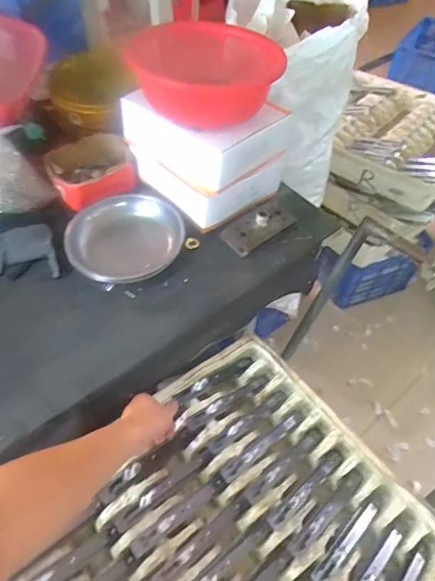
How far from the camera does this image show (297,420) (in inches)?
30.82

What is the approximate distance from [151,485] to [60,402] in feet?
0.624

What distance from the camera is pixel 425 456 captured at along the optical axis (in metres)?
1.261

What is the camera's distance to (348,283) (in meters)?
1.391

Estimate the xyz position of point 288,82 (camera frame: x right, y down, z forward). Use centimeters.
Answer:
(13.7, -39.9, 81.1)

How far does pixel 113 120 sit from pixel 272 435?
0.721 meters

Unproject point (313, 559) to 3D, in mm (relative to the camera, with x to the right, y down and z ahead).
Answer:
(142, 395, 621)

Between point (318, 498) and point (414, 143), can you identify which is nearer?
point (318, 498)

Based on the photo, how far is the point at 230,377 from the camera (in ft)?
2.678

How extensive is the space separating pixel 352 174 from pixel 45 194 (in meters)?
0.871

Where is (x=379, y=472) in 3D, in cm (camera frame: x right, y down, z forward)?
(27.4, 30.7, 71.5)

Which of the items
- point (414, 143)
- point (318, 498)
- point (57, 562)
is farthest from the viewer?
point (414, 143)

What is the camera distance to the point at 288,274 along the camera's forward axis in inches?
32.20

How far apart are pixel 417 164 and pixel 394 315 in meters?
0.551

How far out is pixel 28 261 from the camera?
761mm

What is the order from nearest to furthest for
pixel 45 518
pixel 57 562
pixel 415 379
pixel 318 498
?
pixel 45 518 < pixel 57 562 < pixel 318 498 < pixel 415 379

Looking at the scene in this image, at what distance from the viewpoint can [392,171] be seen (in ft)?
3.795

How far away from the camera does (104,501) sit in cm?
63.6

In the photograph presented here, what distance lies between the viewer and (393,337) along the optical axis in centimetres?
148.6

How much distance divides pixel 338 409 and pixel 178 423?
79.0cm

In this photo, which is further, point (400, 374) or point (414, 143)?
point (400, 374)

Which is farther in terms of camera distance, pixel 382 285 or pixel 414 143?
pixel 382 285

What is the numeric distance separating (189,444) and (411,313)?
3.687 feet
